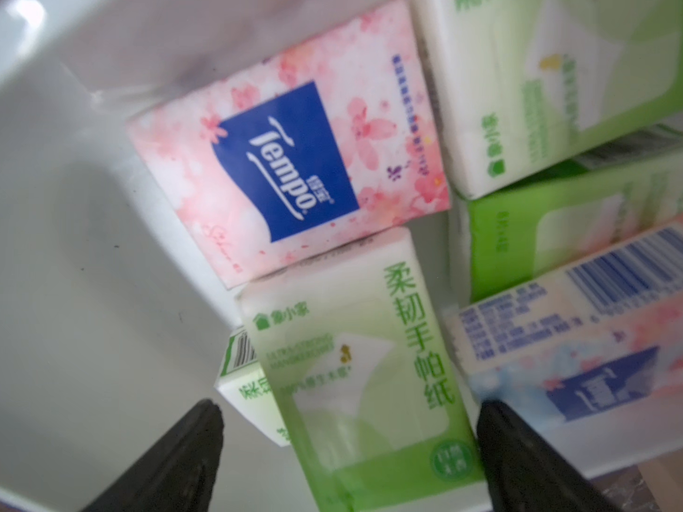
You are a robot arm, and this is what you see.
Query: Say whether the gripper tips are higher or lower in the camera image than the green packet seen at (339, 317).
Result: lower
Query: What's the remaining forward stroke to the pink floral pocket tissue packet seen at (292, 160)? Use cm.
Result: 1.9 cm
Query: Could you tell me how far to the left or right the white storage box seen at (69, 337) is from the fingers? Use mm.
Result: left: 97 mm
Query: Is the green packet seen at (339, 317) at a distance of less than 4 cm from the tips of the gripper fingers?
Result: yes
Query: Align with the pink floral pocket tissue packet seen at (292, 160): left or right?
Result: left
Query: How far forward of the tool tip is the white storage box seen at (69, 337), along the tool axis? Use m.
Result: 0.019 m
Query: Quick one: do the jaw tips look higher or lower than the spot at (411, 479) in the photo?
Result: higher
